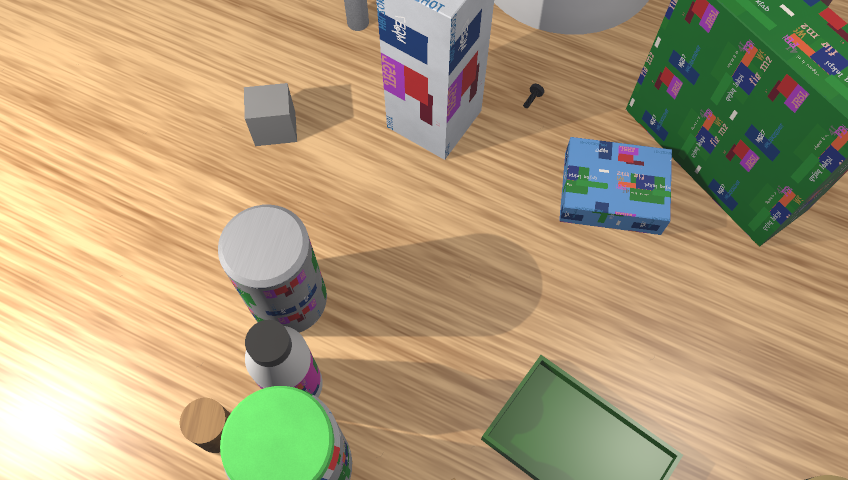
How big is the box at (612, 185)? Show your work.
Actual size ≈ 9.4 cm
Opposite edges: (563, 179), (670, 192)
Size in pixels = √((670 - 563)² + (192 - 179)²) = 108 px
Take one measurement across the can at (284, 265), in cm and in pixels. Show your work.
Actual size ≈ 6.2 cm
Opposite edges: (233, 283), (315, 256)
Size in pixels = √((315 - 233)² + (283 - 256)²) = 86 px
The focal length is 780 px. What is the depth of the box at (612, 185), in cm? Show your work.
Distance from the camera = focal length × actual size / size in pixels = 780 × 9.4 / 108 = 67.9 cm
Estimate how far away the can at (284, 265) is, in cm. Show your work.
Distance from the camera = focal length × actual size / size in pixels = 780 × 6.2 / 86 = 56.2 cm
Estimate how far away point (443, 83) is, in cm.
62.3
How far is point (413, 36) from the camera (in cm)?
59.4
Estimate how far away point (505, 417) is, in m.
0.63
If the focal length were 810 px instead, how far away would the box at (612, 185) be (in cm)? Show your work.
Distance from the camera = focal length × actual size / size in pixels = 810 × 9.4 / 108 = 70.5 cm
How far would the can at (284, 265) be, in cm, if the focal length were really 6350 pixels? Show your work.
Distance from the camera = focal length × actual size / size in pixels = 6350 × 6.2 / 86 = 457.8 cm
